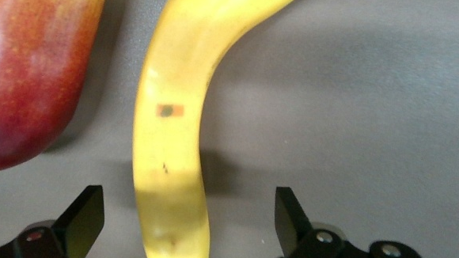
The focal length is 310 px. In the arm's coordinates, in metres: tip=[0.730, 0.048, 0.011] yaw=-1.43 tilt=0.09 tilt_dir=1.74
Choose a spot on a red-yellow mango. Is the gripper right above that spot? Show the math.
Red-yellow mango: at (24, 50)
Going straight down, the gripper lands at: (189, 204)
Offset right in the image ≈ -0.060 m
Offset up in the image ≈ 0.083 m
Image right, in the arm's axes = (cos(yaw), sin(yaw)) = (cos(-1.43), sin(-1.43)) = (0.140, -0.990)
Image up, in the arm's axes = (-sin(yaw), cos(yaw)) = (0.990, 0.140)
Move = offset right × image right + offset up × image up = -0.060 × (0.140, -0.990) + 0.083 × (0.990, 0.140) = (0.074, 0.071) m
Goal = tip + move = (0.730, 0.048) + (0.074, 0.071) = (0.804, 0.119) m
Distance to move = √(0.074² + 0.071²) = 0.103 m
Lined up (within 0.02 m)? 0.103 ≥ 0.02, so no
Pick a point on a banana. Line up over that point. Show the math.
Banana: at (182, 109)
Going straight down, the gripper lands at: (189, 204)
Offset right in the image ≈ 0.002 m
Offset up in the image ≈ 0.055 m
Image right, in the arm's axes = (cos(yaw), sin(yaw)) = (cos(-1.43), sin(-1.43)) = (0.140, -0.990)
Image up, in the arm's axes = (-sin(yaw), cos(yaw)) = (0.990, 0.140)
Move = offset right × image right + offset up × image up = 0.002 × (0.140, -0.990) + 0.055 × (0.990, 0.140) = (0.055, 0.006) m
Goal = tip + move = (0.730, 0.048) + (0.055, 0.006) = (0.785, 0.054) m
Distance to move = √(0.055² + 0.006²) = 0.055 m
Lined up already (within 0.02 m)? 0.055 ≥ 0.02, so no
